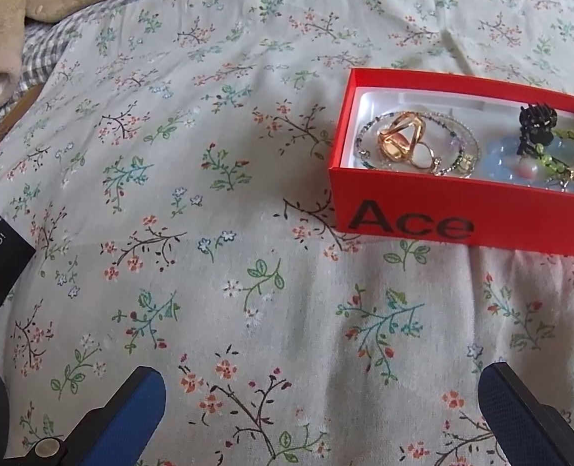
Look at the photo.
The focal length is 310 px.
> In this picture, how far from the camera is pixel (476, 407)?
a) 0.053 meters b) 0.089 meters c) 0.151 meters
c) 0.151 meters
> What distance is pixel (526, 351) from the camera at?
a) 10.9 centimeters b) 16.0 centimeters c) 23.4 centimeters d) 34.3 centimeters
b) 16.0 centimeters
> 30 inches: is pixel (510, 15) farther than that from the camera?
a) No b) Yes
a) No
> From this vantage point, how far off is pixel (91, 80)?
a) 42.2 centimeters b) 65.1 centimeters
a) 42.2 centimeters
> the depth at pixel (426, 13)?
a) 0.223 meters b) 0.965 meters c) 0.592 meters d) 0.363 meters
d) 0.363 meters
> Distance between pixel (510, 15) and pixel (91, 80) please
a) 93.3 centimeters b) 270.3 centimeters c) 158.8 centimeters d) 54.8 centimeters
d) 54.8 centimeters
